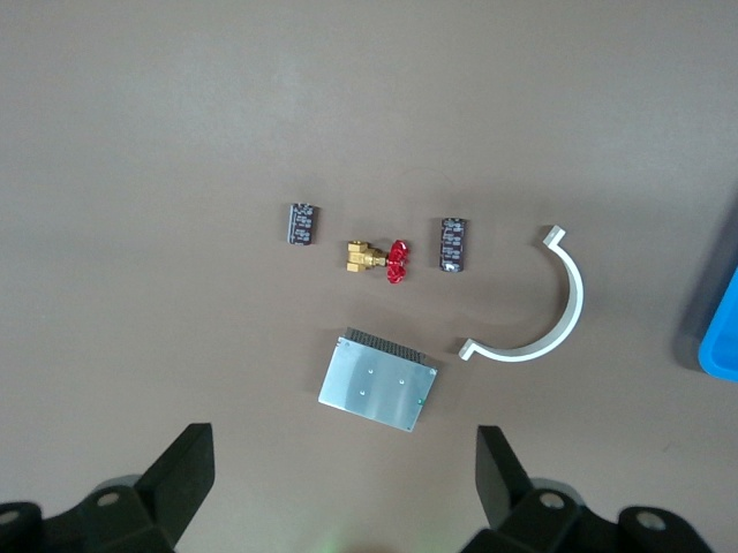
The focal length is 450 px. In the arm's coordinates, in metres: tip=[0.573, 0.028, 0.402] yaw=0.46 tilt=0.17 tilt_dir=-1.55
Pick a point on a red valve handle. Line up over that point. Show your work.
Red valve handle: at (398, 254)
Where the gripper would land: (386, 257)
Offset right in the picture ~ 0.014 m
Offset up in the picture ~ 0.006 m
Picture right, in the arm's axes = (cos(yaw), sin(yaw)) = (cos(0.46), sin(0.46)) = (0.896, 0.444)
Picture up, in the arm's axes = (-sin(yaw), cos(yaw)) = (-0.444, 0.896)
Move = offset right * picture right + offset up * picture up = 0.014 * (0.896, 0.444) + 0.006 * (-0.444, 0.896) = (0.010, 0.012) m
Target = tip + move = (0.573, 0.028) + (0.010, 0.012) = (0.583, 0.040) m
Length of the move = sqrt(0.010**2 + 0.012**2) = 0.016 m
Already lined up (within 0.02 m)? 0.016 < 0.02, so yes
